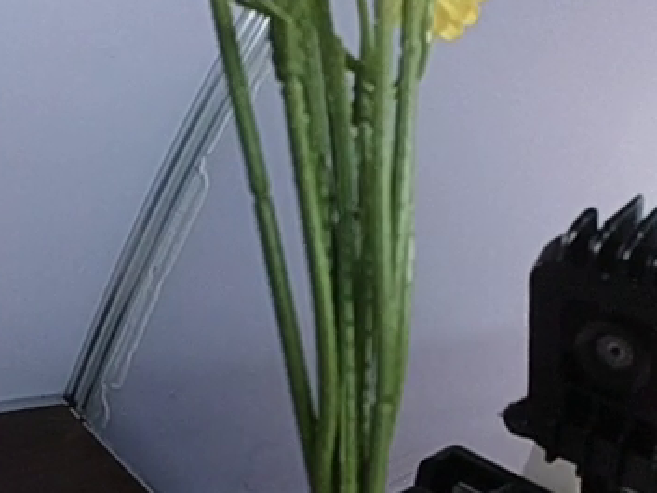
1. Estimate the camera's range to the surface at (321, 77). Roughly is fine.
3 in
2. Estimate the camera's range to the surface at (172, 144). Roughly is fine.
30 in
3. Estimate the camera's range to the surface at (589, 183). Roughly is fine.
23 in
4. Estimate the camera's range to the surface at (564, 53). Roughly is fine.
23 in
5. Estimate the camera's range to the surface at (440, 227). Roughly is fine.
25 in
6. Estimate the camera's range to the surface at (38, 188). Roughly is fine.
24 in
